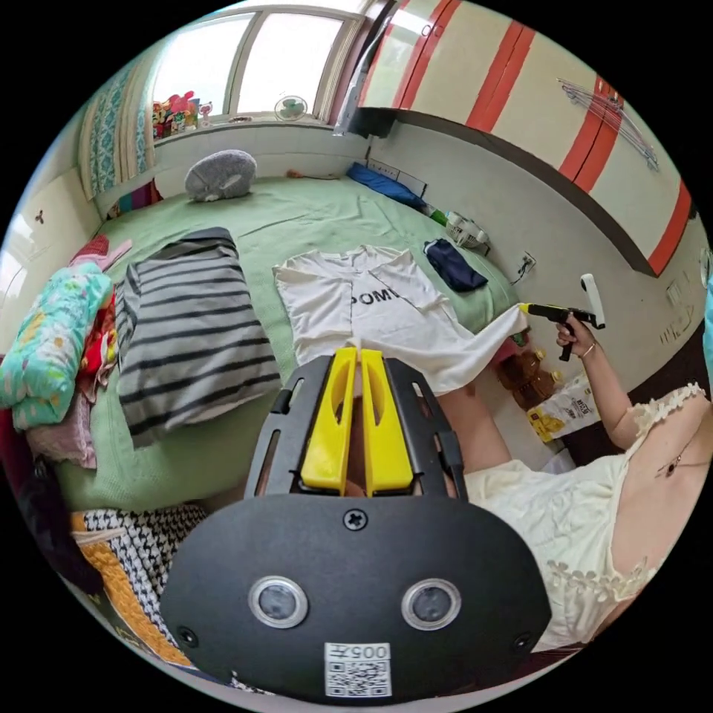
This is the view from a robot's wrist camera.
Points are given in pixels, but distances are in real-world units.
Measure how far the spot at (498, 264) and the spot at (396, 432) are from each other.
62.9 in
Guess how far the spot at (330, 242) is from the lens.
29.5 in
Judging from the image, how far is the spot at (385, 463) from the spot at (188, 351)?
13.7 in
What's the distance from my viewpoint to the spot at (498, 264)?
45.5 in
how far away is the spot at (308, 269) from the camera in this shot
25.0 in
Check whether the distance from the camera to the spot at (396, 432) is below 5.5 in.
Yes
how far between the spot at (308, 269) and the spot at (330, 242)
8.4 in
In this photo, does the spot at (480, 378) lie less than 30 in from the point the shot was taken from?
No
